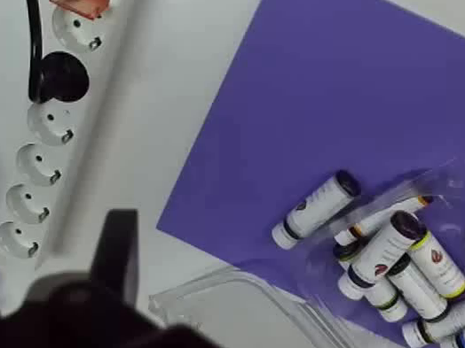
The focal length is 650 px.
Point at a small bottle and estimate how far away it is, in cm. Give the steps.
Position in the image: (338, 191)
Endpoints: (276, 243), (354, 178)
Span in pixels = √((354 - 276)² + (243 - 178)²) = 102 px
Physical span ≈ 8.3 cm
Distance from the camera = focal length × physical span / span in pixels = 650 × 8.3 / 102 = 52.9 cm
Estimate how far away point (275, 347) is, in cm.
61.1
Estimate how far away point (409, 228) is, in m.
0.467
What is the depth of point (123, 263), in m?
0.129
